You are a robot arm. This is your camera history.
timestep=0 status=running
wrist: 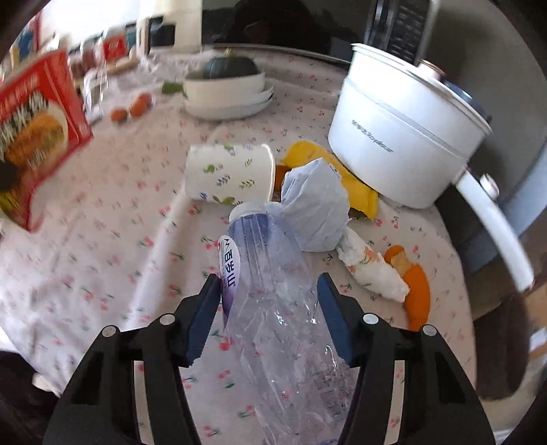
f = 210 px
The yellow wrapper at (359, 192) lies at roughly 24.2 centimetres from the camera.
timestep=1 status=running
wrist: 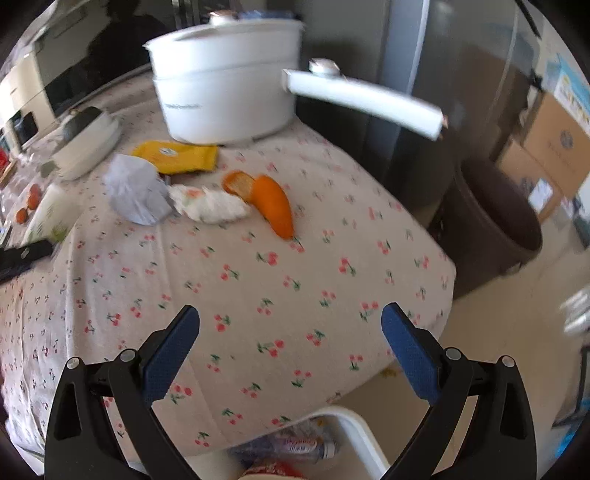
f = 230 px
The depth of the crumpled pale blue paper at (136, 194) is 17.4 centimetres.
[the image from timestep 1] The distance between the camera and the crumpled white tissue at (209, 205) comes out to 19.4 centimetres.
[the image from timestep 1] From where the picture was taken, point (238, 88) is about 22.1 centimetres away.
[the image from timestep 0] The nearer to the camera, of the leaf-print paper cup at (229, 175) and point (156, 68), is the leaf-print paper cup at (229, 175).
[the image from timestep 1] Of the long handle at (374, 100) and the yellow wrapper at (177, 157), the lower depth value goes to the long handle.
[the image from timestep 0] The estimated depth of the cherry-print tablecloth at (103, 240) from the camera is 17.9 centimetres.
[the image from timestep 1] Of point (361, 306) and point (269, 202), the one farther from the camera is point (269, 202).
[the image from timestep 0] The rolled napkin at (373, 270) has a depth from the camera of 16.3 centimetres.
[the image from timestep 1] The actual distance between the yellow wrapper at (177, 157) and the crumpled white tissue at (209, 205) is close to 12.3 centimetres.
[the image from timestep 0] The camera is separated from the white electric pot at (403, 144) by 18.8 centimetres.
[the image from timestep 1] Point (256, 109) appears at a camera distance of 25.4 centimetres.
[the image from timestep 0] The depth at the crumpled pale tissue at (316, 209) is 15.6 centimetres.
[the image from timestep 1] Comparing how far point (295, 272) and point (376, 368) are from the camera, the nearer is point (376, 368).
